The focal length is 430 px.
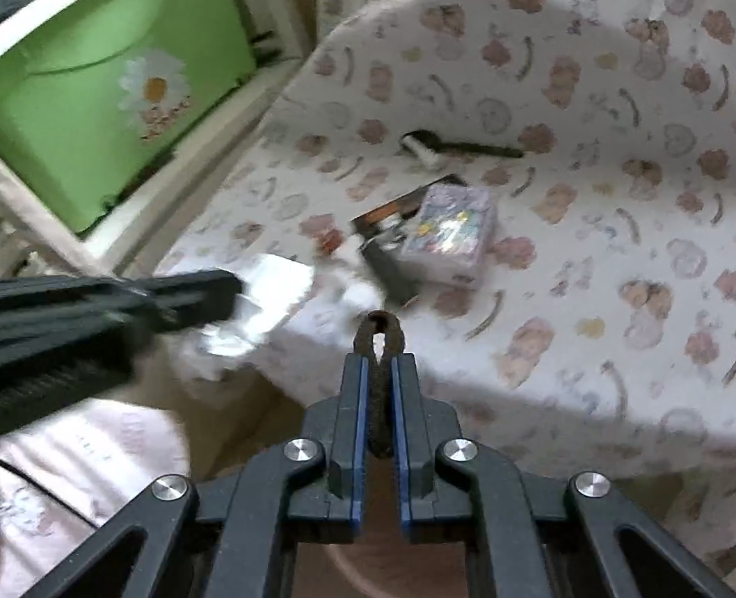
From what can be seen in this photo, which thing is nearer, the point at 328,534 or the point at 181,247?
the point at 328,534

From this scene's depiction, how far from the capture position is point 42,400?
0.075 meters

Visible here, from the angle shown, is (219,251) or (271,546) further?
(219,251)

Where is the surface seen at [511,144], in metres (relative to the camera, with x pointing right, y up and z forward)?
(0.132, 0.140, 0.358)

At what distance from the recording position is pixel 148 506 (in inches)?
2.37

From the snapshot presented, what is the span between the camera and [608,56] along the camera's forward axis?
0.814ft

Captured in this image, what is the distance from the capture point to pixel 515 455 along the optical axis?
30.3cm

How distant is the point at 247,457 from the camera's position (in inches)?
26.93

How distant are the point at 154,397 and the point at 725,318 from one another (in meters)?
0.624

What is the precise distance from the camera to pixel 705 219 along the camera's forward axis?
0.250 m

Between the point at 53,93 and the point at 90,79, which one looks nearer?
the point at 53,93

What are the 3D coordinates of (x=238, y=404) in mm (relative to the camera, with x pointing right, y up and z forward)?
(-221, -184, 699)

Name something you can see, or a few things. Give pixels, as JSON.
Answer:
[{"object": "tissue", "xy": [275, 299]}]

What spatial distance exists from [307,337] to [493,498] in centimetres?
24.4

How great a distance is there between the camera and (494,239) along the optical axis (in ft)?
0.995

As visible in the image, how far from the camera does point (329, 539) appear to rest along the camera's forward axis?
70 millimetres

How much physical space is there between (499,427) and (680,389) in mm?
120

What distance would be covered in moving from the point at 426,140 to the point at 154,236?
0.346 m
